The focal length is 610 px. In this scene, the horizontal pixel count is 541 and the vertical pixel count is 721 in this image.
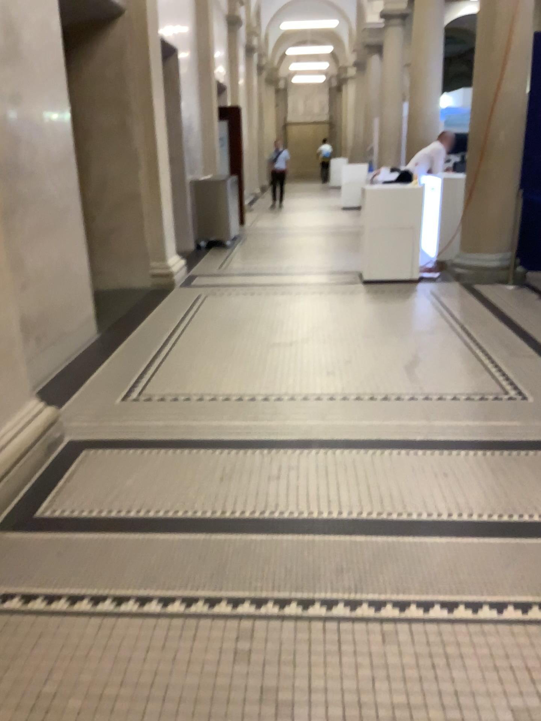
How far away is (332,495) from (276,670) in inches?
37.4

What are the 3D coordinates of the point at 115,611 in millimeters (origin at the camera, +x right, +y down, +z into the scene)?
(-501, 843, 1979)

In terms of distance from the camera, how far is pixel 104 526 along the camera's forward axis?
2.44 meters

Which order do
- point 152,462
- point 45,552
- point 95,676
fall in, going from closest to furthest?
point 95,676
point 45,552
point 152,462

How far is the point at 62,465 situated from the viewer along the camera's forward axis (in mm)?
2930

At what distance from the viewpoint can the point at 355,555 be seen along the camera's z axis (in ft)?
7.31

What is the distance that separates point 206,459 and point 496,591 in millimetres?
1460

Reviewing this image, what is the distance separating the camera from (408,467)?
2846 mm

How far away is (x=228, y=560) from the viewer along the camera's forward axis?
2.20 metres

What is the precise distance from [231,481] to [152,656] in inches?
40.4

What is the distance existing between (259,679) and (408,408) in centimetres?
201

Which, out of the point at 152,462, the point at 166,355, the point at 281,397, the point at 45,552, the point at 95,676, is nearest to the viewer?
the point at 95,676

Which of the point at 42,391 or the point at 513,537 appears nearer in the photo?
the point at 513,537

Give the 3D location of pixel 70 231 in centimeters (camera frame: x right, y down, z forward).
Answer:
(-149, -91, 456)

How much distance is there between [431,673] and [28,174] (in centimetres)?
345

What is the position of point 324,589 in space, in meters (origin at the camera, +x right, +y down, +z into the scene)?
(0.18, 0.79, 2.04)

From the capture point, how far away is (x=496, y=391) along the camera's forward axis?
367 cm

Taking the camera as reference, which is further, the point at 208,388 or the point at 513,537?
the point at 208,388

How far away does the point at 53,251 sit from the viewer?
13.6 ft

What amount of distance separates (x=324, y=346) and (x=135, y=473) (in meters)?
2.11

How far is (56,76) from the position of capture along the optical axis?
13.6ft

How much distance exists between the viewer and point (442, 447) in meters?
3.03

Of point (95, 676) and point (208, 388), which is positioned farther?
point (208, 388)
